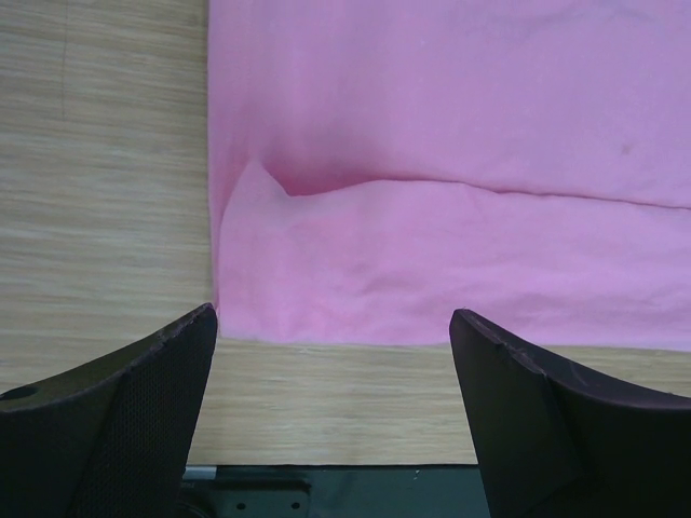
- Checking: how far is pixel (56, 277) from my camera right now, in mm? Roughly is fine.
= 252
- Depth of pixel (370, 335) from the viewer, in mm? Roughly is fine.
= 291
- From the camera's point of view, is pixel (505, 393) or pixel (495, 163) farther away?
= pixel (495, 163)
- camera to pixel (456, 136) distance pls
I need it in mm. Roughly is fine.
= 258
- Pixel (495, 163) from pixel (402, 472), distance, in mm? Roughly is fine.
= 242
